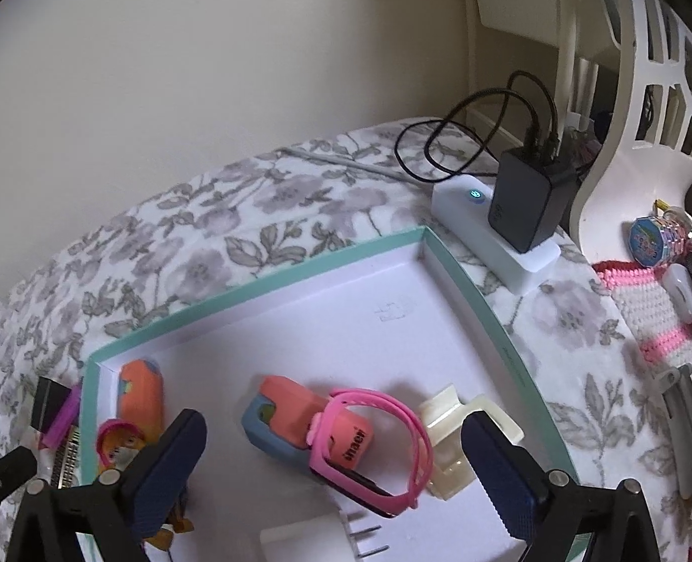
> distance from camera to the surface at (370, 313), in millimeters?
~208 mm
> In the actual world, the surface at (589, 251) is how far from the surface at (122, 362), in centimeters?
~43.4 cm
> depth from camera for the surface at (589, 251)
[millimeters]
~230 mm
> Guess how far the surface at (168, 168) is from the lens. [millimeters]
~395 mm
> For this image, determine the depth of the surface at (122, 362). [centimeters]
~20.0 cm
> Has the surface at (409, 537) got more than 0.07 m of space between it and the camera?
Yep
